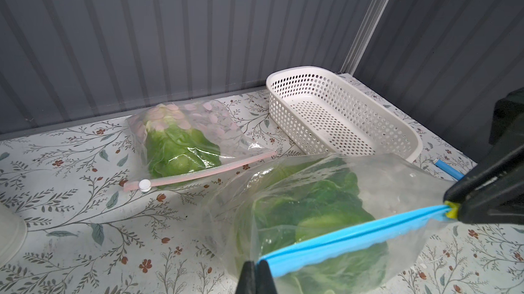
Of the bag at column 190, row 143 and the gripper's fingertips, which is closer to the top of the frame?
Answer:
The bag at column 190, row 143 is nearer the top of the frame than the gripper's fingertips.
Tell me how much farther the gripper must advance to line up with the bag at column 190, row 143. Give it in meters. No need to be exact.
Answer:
Looks like 0.26 m.
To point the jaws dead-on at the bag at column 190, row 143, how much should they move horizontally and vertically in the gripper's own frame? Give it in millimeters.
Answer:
It's 106 mm to the left and 57 mm down in the gripper's frame.
